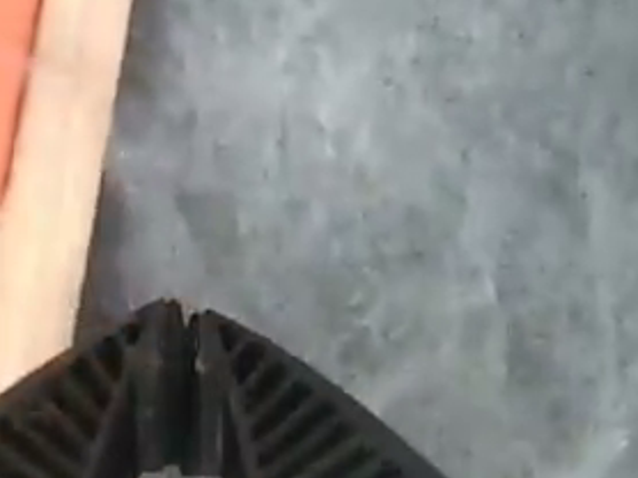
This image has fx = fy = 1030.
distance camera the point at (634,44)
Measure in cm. 14 cm.
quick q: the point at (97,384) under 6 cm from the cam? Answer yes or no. No.
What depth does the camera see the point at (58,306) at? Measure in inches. 5 in.
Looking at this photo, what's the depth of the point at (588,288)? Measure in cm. 14 cm.
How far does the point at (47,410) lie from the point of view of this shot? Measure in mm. 100 mm.
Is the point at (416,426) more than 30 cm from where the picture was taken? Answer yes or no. No.
